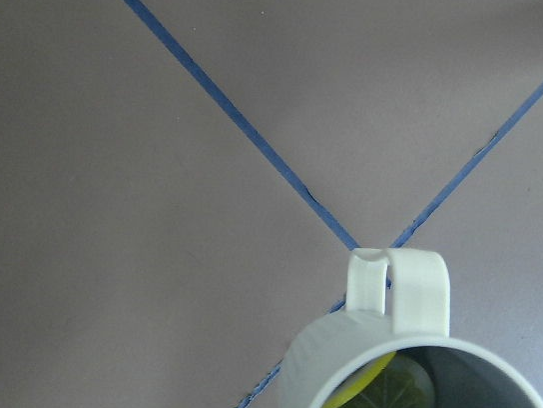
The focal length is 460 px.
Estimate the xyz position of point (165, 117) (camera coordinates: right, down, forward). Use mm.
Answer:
(-90, -73, 390)

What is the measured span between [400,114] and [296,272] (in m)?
0.18

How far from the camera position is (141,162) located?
38.9 cm

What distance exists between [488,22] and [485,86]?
0.06 metres

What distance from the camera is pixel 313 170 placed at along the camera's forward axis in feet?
1.42

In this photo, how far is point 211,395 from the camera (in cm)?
43.3

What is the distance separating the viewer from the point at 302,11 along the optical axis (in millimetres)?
412

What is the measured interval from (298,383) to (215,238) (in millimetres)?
229

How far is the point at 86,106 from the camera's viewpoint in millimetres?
372

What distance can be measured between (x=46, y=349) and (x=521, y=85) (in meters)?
0.52

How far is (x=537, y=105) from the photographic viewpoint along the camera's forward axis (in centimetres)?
49.3

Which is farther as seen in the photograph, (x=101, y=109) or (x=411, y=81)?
(x=411, y=81)

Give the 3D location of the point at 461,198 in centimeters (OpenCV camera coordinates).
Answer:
(19.5, -0.6, 48.2)

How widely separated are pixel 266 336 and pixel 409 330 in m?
0.26

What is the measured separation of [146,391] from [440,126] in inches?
14.78

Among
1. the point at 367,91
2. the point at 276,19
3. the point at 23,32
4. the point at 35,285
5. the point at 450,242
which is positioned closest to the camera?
the point at 23,32

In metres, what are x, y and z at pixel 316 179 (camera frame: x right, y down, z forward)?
(0.042, -0.023, 0.435)

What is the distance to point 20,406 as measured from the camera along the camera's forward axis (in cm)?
38.5

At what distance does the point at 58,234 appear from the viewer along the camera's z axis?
0.38 metres

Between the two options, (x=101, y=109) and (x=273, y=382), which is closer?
(x=101, y=109)

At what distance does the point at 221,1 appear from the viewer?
0.39 meters

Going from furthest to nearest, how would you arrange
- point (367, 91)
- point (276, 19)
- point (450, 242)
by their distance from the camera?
point (450, 242) > point (367, 91) > point (276, 19)

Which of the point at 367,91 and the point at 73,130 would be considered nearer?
the point at 73,130
